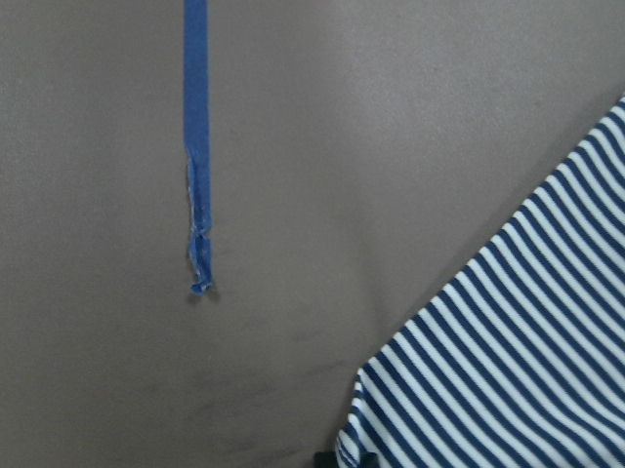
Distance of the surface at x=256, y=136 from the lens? ~0.181 m
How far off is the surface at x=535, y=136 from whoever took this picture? ~0.182 m
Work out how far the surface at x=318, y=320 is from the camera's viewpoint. ~0.167 m
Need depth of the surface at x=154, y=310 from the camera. ~0.167 m
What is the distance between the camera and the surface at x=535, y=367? ~0.163 m
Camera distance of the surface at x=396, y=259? ~0.171 m
